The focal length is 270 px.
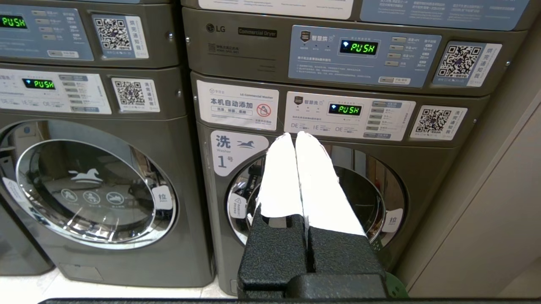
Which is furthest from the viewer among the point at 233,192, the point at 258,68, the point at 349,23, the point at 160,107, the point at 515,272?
the point at 515,272

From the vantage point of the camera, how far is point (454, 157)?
0.71m

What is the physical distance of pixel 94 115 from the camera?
0.70 m

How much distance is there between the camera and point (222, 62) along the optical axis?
58.5cm

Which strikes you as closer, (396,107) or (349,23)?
(349,23)

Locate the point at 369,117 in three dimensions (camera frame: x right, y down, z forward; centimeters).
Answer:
(22.1, -7.8, 62.4)

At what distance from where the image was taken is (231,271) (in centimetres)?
107.8

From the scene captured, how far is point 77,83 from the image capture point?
2.112 feet

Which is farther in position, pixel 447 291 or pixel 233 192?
pixel 447 291

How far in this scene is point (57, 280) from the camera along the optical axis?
1.22m

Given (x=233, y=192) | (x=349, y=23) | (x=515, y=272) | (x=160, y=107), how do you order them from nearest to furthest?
(x=349, y=23) → (x=160, y=107) → (x=233, y=192) → (x=515, y=272)

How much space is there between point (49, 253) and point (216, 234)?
0.71 meters

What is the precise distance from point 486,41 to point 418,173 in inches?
13.49

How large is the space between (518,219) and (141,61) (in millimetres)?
1088

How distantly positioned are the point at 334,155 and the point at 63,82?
67.4 centimetres

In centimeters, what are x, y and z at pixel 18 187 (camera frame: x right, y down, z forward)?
(-81.1, 11.6, 87.1)

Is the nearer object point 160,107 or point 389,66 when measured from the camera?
point 389,66

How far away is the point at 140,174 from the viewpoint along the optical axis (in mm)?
822

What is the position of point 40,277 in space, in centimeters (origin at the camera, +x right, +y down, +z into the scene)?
(-104.0, 56.8, 122.5)

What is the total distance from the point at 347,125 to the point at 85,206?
2.895 feet

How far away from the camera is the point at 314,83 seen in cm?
58.6

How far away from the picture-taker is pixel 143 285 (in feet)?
3.92

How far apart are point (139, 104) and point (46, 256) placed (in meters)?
1.02
